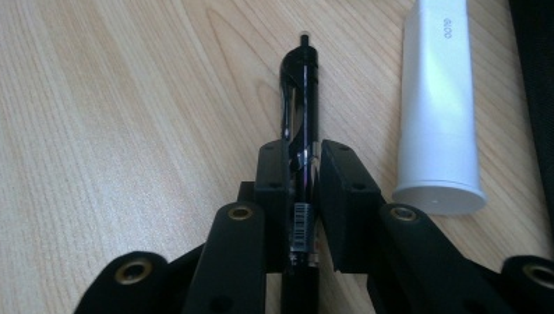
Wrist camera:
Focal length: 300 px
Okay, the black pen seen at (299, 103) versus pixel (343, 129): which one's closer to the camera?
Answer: the black pen seen at (299, 103)
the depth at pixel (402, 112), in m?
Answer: 0.115 m
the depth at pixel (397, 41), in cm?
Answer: 14.1 cm
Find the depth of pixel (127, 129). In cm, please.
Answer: 12.1 cm
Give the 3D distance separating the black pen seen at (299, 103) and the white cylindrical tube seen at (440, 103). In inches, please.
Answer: 1.9 in
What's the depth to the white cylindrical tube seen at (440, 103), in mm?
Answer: 104 mm
